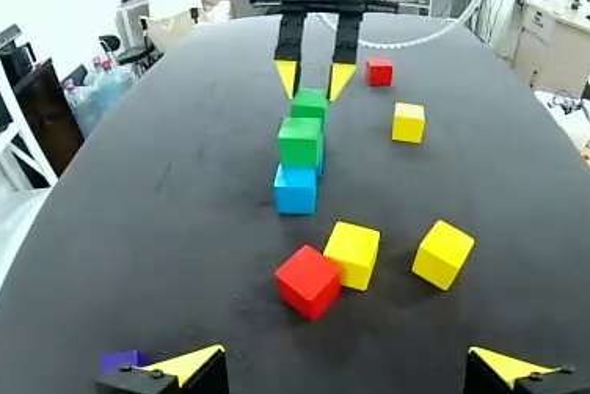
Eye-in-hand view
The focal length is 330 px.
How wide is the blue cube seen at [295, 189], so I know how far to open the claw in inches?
1.2 inches
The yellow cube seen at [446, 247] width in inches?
1.2 inches
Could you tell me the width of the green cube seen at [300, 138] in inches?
1.3 inches
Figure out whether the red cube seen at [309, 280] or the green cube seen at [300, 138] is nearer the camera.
the red cube
